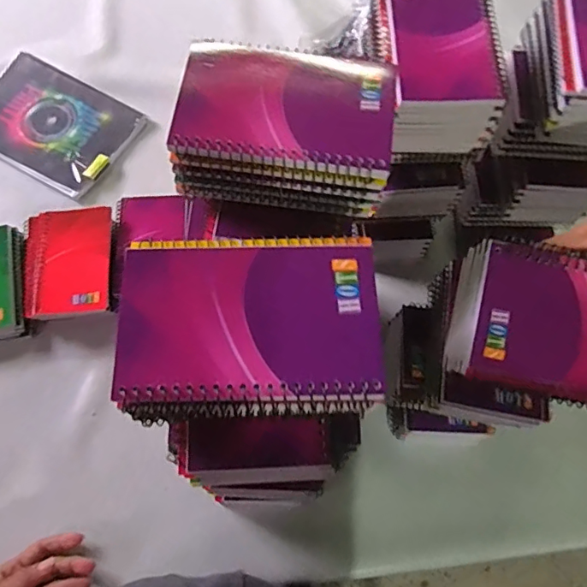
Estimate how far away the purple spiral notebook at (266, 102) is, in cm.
31.4
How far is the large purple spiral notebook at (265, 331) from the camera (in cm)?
26.2
